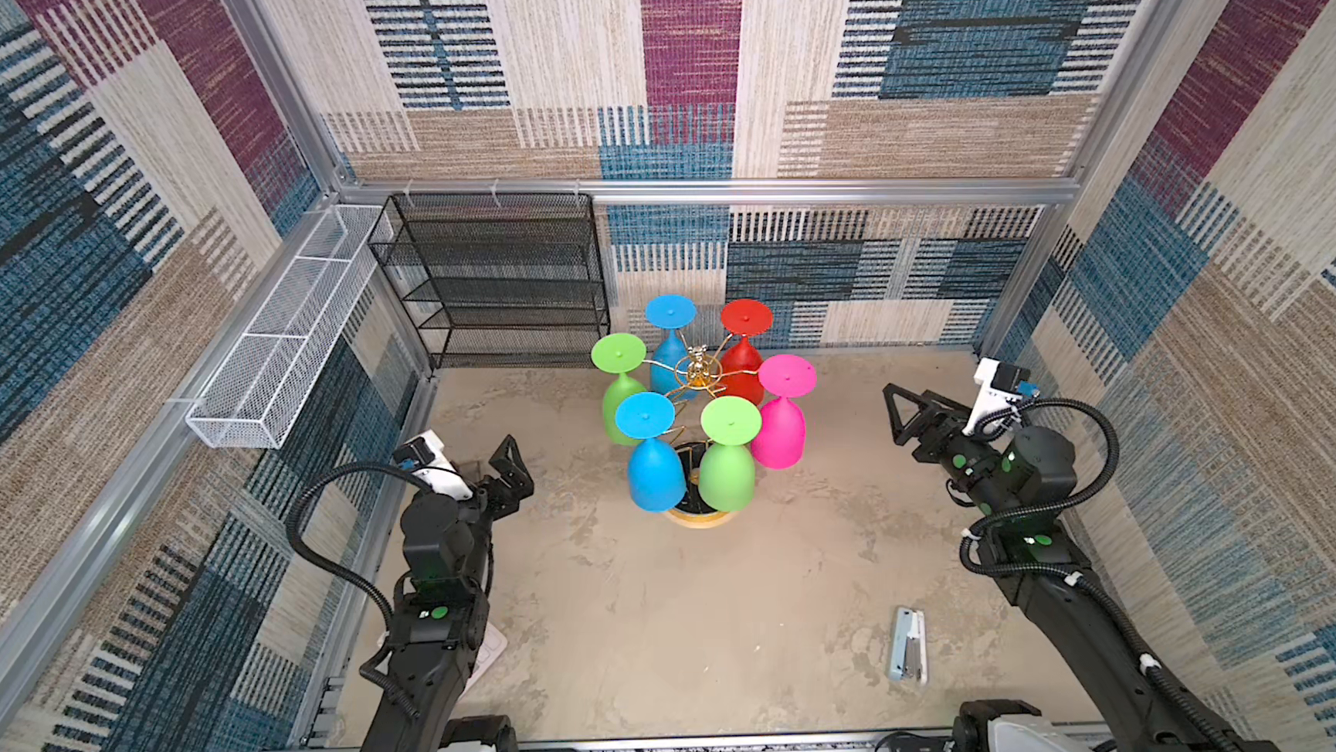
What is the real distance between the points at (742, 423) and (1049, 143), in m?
0.698
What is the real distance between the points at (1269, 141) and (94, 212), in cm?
122.9
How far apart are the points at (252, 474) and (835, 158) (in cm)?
96.4
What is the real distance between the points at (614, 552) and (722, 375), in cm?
36.1
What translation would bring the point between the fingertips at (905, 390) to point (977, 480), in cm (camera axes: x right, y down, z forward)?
4.3, 10.5, -10.2
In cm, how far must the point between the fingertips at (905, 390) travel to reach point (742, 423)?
22.4
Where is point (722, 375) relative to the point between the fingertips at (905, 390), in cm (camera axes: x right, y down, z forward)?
-23.8, -2.2, 3.2
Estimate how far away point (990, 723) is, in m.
0.646
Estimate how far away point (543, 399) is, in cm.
116.1
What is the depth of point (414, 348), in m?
1.232
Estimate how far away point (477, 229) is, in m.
1.030
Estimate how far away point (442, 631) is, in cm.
56.4
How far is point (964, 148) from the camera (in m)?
0.933
